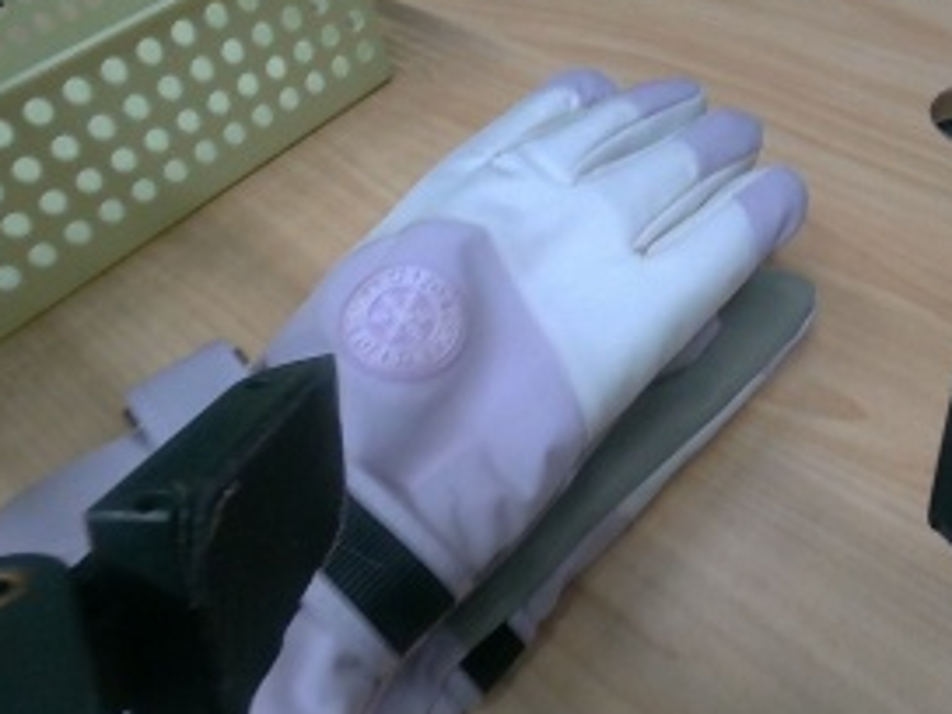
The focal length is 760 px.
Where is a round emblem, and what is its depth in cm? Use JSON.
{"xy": [407, 309], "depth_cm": 17.7}
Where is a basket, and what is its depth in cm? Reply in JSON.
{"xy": [159, 61], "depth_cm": 28.6}
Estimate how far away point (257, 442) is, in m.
0.070
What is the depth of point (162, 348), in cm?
28.3
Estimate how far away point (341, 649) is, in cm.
14.1
